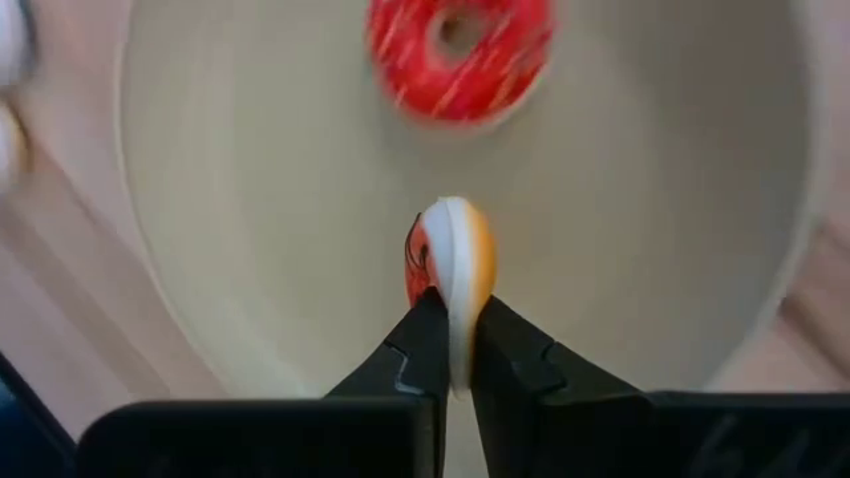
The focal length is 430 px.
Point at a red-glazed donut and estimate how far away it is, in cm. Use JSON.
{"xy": [456, 92], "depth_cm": 10.3}
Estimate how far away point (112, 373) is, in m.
0.221
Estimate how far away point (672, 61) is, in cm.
9.8
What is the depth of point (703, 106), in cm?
9.7
